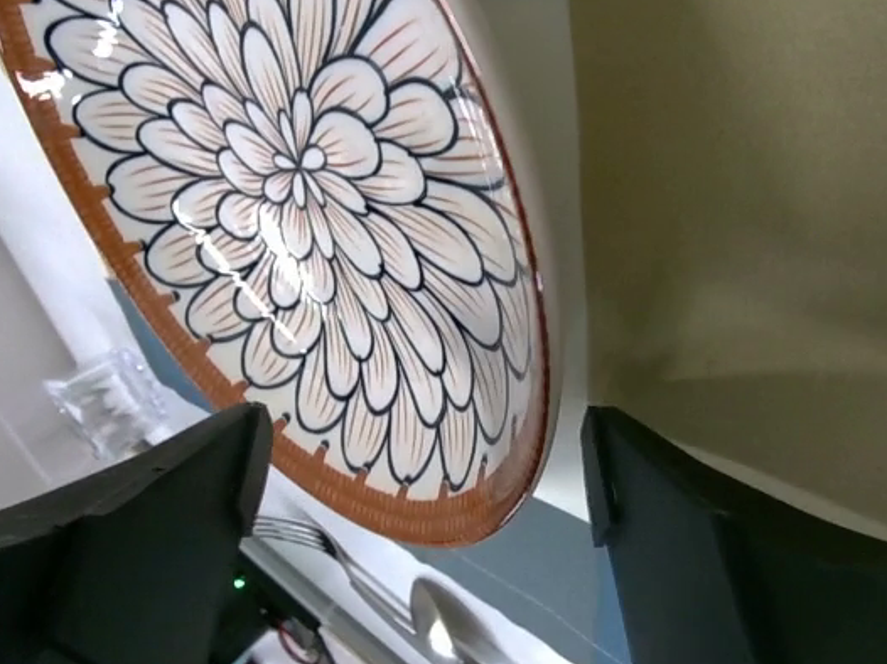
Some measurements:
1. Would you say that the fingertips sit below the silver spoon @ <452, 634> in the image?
no
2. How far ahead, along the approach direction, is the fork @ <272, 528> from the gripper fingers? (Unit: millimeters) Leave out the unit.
107
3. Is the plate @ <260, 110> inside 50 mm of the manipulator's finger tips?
no
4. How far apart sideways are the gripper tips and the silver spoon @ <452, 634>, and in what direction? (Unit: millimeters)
7 to the right
